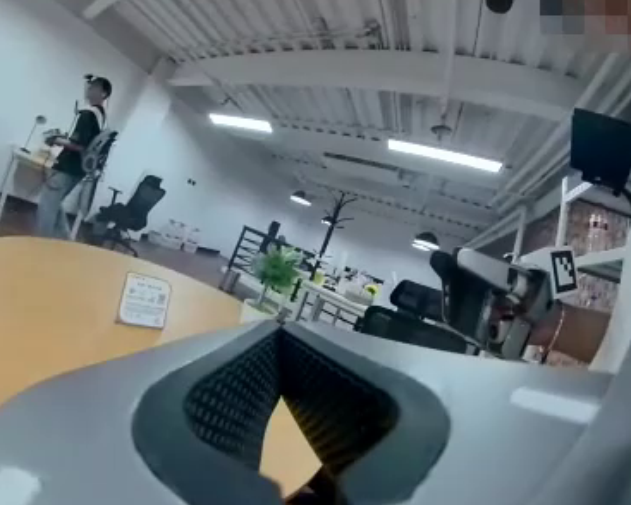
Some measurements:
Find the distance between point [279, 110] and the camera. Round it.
From where the picture was taken, point [279, 110] is about 4.1 m away.

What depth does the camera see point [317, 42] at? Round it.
The camera is separated from point [317, 42] by 2.2 m.

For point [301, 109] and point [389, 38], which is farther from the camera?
Of point [301, 109] and point [389, 38], the more distant from the viewpoint is point [301, 109].

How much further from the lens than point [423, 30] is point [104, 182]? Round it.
Point [104, 182] sits deeper in the scene than point [423, 30], by 1.3 m.

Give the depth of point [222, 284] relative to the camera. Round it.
The photo places point [222, 284] at a depth of 4.0 m.

